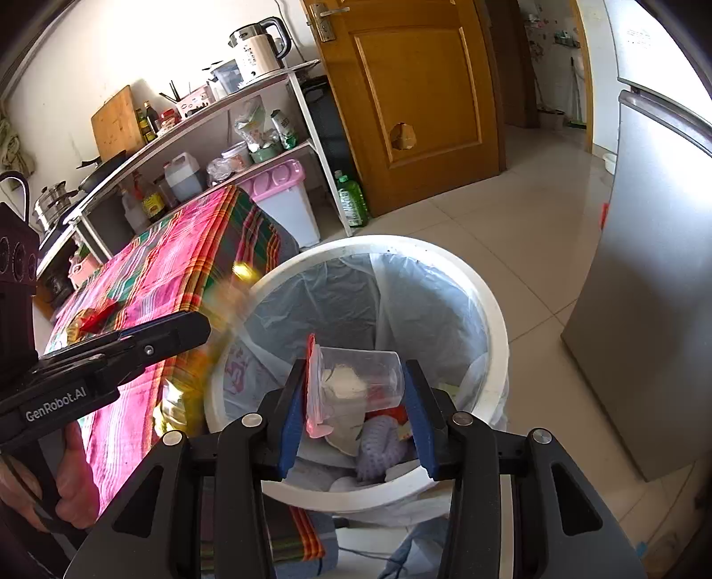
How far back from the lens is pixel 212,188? approx. 105.0 cm
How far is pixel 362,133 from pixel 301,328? approx. 92.0 cm
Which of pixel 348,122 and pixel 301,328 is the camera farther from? pixel 348,122
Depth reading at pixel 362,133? approx. 92.6 cm
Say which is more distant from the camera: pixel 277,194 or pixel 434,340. pixel 277,194
